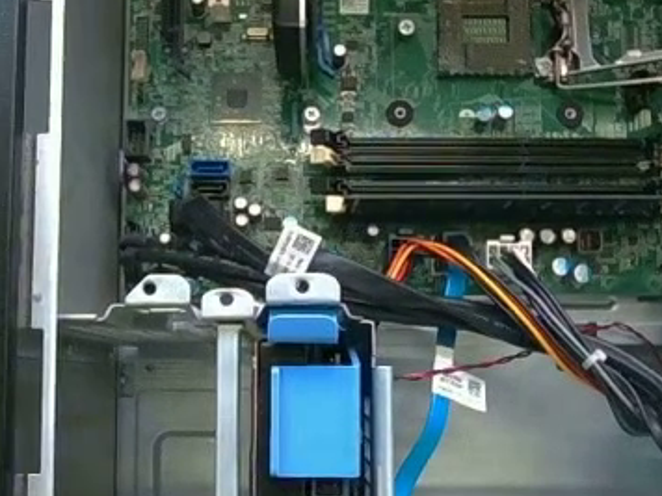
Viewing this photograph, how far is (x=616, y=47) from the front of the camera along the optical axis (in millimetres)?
340

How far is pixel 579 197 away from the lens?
300 mm

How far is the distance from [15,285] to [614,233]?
10.07 inches

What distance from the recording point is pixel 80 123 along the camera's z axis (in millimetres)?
255

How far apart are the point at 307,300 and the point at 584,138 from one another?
0.203 m

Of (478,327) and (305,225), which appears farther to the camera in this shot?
(305,225)

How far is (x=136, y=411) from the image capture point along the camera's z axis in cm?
31.8

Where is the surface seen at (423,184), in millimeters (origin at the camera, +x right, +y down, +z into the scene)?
(38, -26, 313)

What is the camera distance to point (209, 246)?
10.55 inches

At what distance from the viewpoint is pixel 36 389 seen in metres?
0.158

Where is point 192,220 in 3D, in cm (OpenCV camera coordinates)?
(-5.2, -1.0, 27.5)

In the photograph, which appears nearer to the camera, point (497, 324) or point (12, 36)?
point (12, 36)

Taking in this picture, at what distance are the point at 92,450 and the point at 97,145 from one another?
0.116 metres

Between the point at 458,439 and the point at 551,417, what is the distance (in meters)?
0.044

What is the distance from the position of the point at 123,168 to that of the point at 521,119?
17.4cm

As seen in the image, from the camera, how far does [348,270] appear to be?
253 millimetres

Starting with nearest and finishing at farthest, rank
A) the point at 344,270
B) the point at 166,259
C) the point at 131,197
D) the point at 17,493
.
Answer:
the point at 17,493, the point at 344,270, the point at 166,259, the point at 131,197

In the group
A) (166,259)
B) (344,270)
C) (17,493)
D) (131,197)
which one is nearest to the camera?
(17,493)

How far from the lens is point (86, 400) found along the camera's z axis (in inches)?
10.65

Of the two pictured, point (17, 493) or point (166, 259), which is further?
point (166, 259)

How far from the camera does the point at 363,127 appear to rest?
1.084ft

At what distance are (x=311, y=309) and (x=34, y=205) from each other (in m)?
0.067

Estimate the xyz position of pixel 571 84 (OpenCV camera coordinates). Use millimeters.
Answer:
(106, -71, 336)
